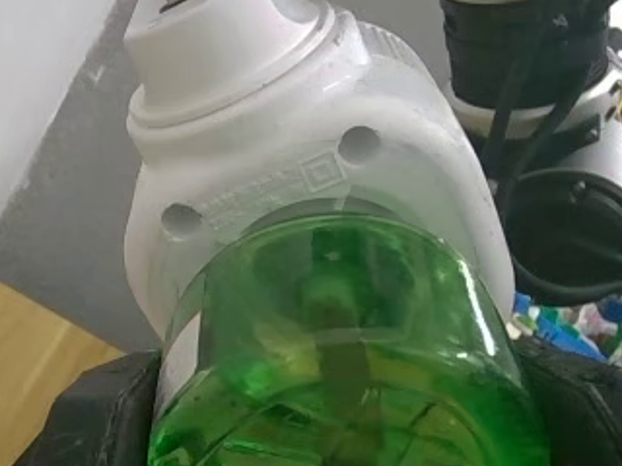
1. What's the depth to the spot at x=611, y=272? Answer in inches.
approximately 11.2 inches
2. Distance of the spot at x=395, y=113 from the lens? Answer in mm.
approximately 100 millimetres
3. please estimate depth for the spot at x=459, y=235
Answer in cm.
approximately 10.6 centimetres
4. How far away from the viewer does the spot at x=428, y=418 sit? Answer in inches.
approximately 3.0 inches
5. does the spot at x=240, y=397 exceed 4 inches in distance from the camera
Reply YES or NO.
NO
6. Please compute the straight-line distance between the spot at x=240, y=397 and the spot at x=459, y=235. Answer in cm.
approximately 4.5 centimetres
